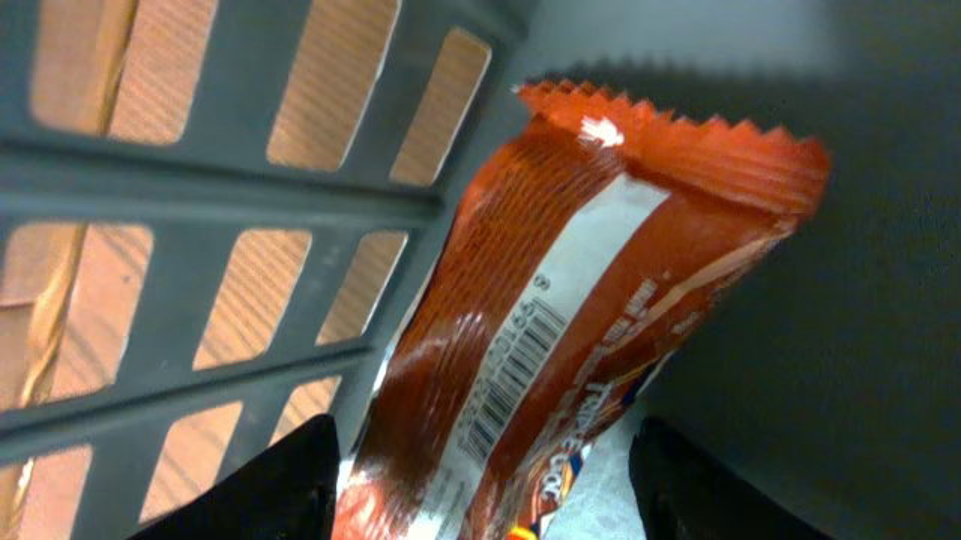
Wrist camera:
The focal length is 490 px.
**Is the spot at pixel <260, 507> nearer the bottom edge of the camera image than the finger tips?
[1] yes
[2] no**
1

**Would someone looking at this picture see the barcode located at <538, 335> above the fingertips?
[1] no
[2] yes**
2

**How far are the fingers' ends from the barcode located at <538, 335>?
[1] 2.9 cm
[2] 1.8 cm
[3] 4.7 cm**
1

